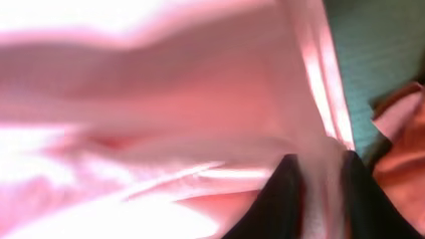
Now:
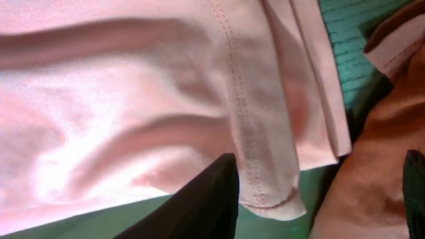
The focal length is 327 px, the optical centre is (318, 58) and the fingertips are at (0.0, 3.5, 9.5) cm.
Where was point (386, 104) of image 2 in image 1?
[388, 160]
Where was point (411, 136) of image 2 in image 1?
[406, 184]
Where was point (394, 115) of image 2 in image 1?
[394, 168]
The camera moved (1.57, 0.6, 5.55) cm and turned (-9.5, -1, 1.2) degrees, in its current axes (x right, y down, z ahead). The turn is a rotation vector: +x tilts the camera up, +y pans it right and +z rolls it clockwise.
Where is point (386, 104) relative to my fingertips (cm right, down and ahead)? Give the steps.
Match in image 1: (388, 160)
Lens distortion: small
With the camera's turn undone = (388, 160) rotated by (9.5, 1, -1.2) degrees = (393, 102)
Parallax in x = 393 - 386 = 7 px, too small to triangulate
Depth by eye ≈ 14.7 cm
Right of the camera = (x - centre x) · depth / focal length = (386 - 318) · 14.7 / 327 = 3.1 cm
Down from the camera = (y - centre y) · depth / focal length = (104 - 58) · 14.7 / 327 = 2.1 cm
From the fingertips = (right, down, depth) - fingertips = (3.1, 2.1, 14.7) - (0.0, 3.5, 9.5) = (3.1, -1.4, 5.2) cm
Between the fingers? no
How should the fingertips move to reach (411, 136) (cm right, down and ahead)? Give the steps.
Match in image 1: (406, 184)
Lens distortion: small
With the camera's turn undone = (406, 184) rotated by (9.5, 1, -1.2) degrees = (410, 124)
Parallax in y = 124 - 136 = -12 px
Pixels from centre = 124 - 58 = 66 px
Depth = (focal length · move down - pixels from centre · move ahead) / parallax = (327 · 0.6 - 66 · 5.55) / (-12) = (196.2 - 366.3) / (-12) = -170.1 / (-12) = 14.2 cm
Right of the camera = (x - centre x) · depth / focal length = (411 - 318) · 14.2 / 327 = 4.0 cm
Down from the camera = (y - centre y) · depth / focal length = (136 - 58) · 14.2 / 327 = 3.4 cm
From the fingertips = (right, down, depth) - fingertips = (4.0, 3.4, 14.2) - (0.0, 3.5, 9.5) = (4.0, -0.1, 4.7) cm
Between the fingers? no
